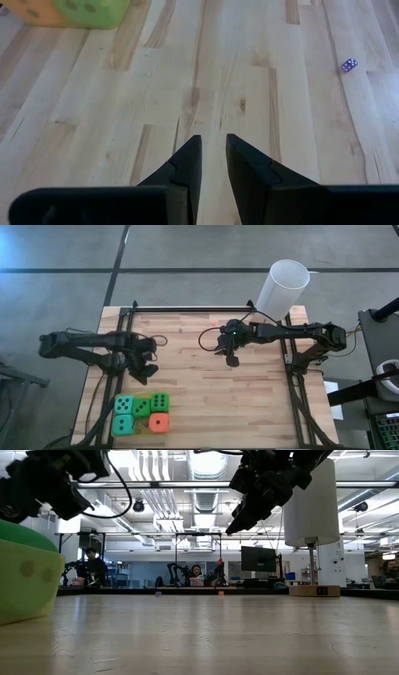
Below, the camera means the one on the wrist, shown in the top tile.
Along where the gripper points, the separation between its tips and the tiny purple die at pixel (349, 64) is 199 millimeters.
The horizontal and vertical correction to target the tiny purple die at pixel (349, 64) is 208 millimeters to the right and 18 millimeters up.
